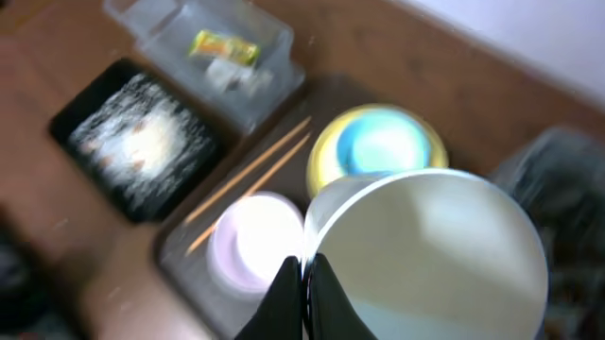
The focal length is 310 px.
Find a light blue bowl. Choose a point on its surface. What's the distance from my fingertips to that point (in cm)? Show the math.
Where the fingertips would meet: pixel (299, 281), depth ≈ 9.5 cm
Light blue bowl: pixel (383, 146), depth ≈ 44.6 cm
Forward = object depth - fingertip depth = 44.6 - 9.5 = 35.1 cm
Right of the fingertips ≈ 12.2 cm
Down from the fingertips ≈ -6.7 cm
Straight-line distance = sqrt(forward^2 + right^2 + down^2) = sqrt(35.1^2 + 12.2^2 + (-6.7)^2) = 37.8 cm
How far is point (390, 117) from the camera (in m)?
0.420
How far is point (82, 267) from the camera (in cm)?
45.4
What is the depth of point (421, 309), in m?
0.127
